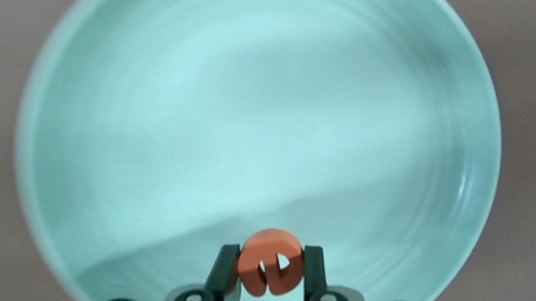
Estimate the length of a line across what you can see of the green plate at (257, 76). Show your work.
Real span ~ 20.7 cm
Opposite edges: (19, 117), (498, 115)
Apparent span = sqrt((498 - 19)**2 + (117 - 115)**2) = 479 px
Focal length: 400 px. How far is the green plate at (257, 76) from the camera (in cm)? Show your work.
Distance = focal length * real span / apparent span = 400 * 20.7 / 479 = 17.3 cm
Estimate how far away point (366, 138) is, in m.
0.189
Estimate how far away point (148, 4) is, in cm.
15.4
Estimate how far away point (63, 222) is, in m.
0.166
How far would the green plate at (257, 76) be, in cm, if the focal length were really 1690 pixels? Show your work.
Distance = focal length * real span / apparent span = 1690 * 20.7 / 479 = 73.0 cm
